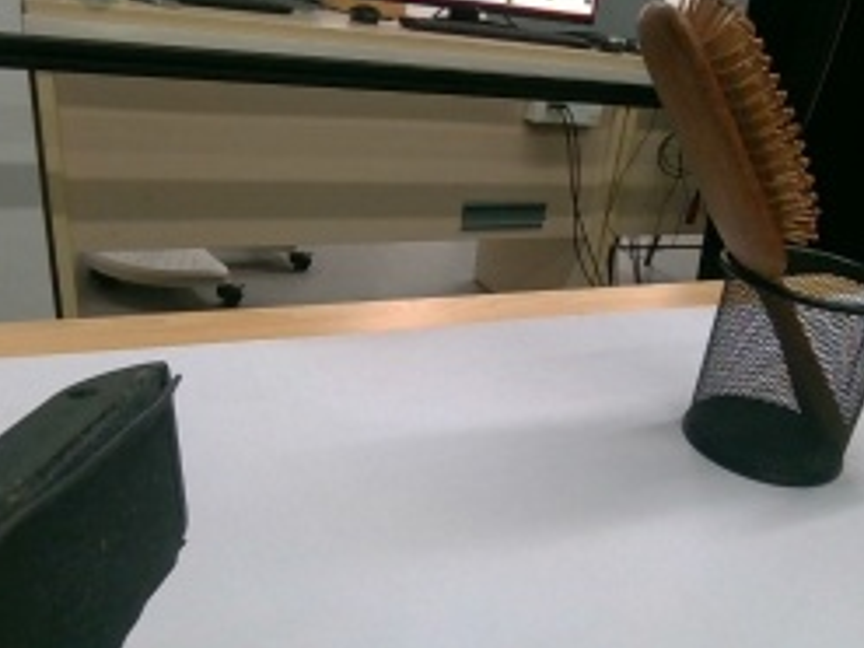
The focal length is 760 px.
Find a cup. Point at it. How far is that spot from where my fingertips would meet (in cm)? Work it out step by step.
Where the fingertips would meet: at (524, 393), depth ≈ 11.4 cm
Cup: at (806, 324), depth ≈ 34.0 cm
Forward = object depth − fingertip depth = 34.0 − 11.4 = 22.6 cm
Right of the fingertips ≈ 14.6 cm
Down from the fingertips ≈ -1.6 cm
Straight-line distance = √(forward² + right² + down²) = √(22.6² + 14.6² + (-1.6)²) = 27.0 cm
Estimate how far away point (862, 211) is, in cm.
160.5
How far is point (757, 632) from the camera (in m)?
0.280
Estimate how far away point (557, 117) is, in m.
1.626
